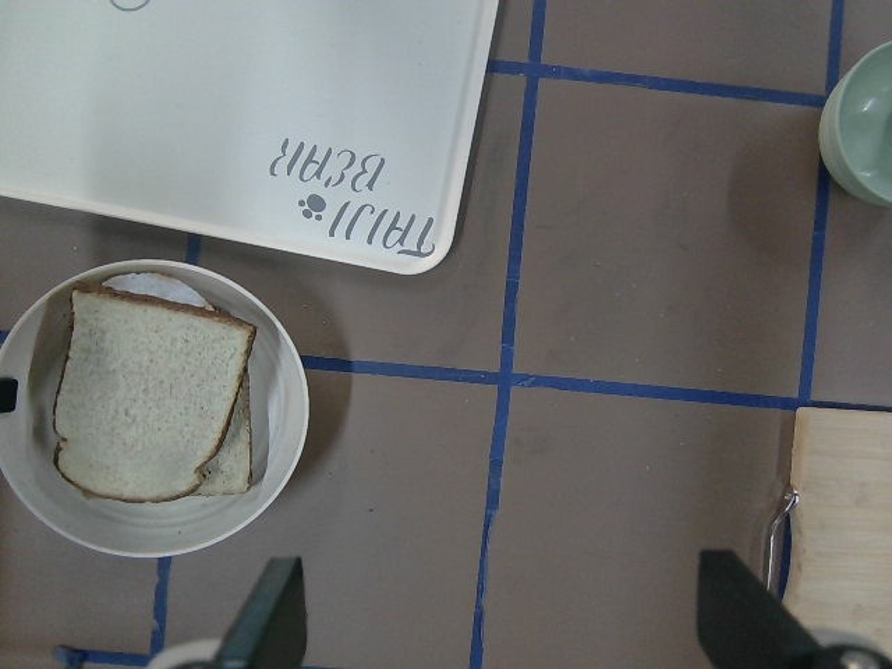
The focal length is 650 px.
Query: Would the robot find the bread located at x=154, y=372 narrow enough for its fingers, which open to 20cm? Write 1 for yes and 0 for no.
Result: 1
Query: Would the bread need to be nudged right or left to be horizontally centred in the image?
Result: right
Query: To sit in the horizontal centre of the image, should the plate located at x=190, y=523 move right or left?
Result: right
Query: Tell me whether the bread needs to go down or up in the image to reach the plate located at x=190, y=523.
Result: down
